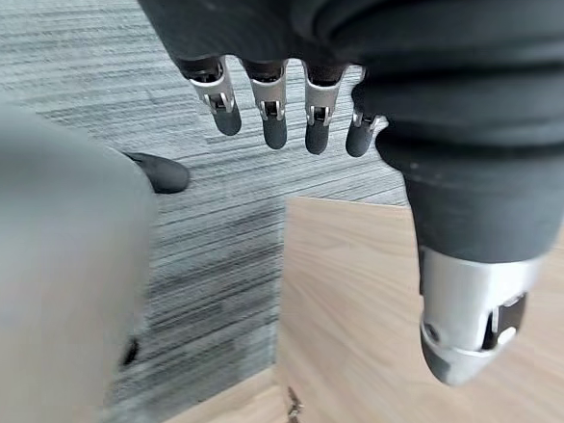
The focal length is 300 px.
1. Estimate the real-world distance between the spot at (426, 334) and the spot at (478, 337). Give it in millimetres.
14mm.
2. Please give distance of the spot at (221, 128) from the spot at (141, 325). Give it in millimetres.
531mm.
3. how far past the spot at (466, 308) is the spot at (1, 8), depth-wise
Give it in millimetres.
394mm.
